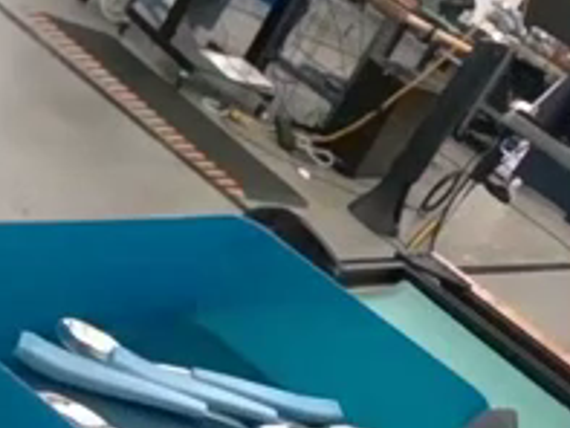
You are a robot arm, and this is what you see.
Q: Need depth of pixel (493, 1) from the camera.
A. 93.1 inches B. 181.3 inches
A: B
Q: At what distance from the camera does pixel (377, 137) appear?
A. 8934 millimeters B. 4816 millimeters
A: B
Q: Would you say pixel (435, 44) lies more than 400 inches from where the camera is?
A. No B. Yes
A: A
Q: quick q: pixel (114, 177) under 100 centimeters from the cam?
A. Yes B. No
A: B
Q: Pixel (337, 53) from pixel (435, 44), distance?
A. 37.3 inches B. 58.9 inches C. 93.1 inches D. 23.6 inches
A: D
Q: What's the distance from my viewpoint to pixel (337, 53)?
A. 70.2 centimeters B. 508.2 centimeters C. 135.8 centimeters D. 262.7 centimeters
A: B
